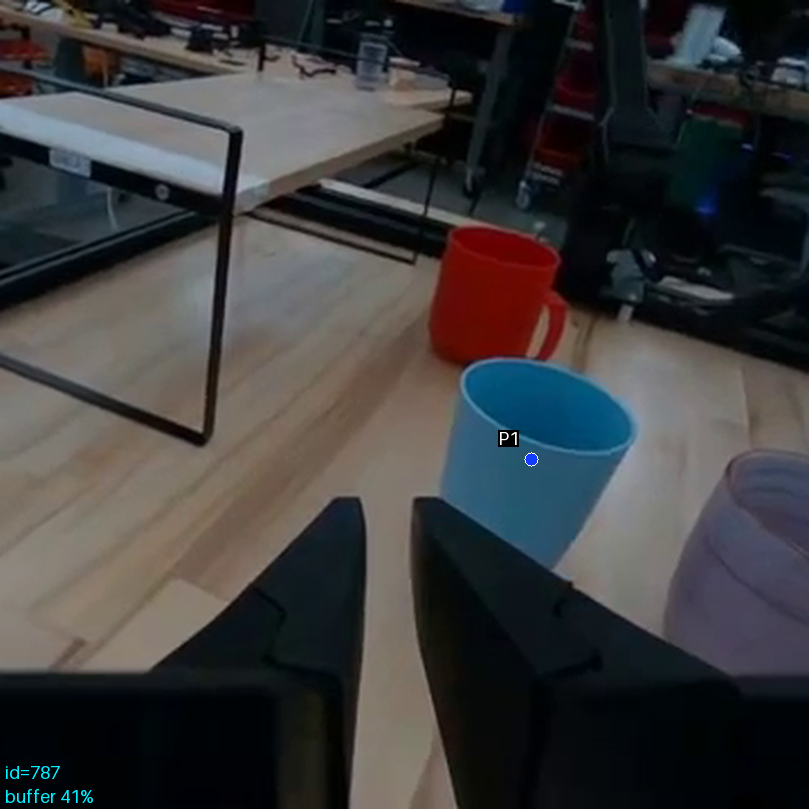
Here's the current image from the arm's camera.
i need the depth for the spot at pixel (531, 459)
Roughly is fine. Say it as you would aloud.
Two hundred ninety-one millimetres.

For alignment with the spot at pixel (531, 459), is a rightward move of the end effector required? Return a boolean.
True

